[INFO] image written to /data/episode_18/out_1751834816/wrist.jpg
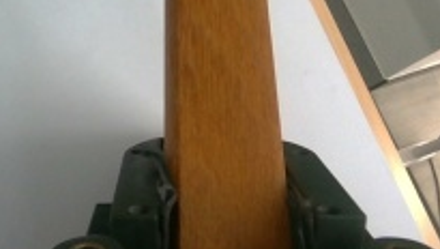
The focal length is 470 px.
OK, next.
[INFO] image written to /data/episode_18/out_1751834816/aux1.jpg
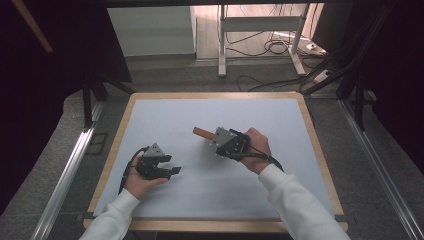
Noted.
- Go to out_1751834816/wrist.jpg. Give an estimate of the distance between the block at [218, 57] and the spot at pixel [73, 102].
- 16.2 cm
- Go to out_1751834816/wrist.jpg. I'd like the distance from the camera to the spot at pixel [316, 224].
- 7.8 cm
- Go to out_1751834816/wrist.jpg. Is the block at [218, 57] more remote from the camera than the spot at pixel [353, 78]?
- no
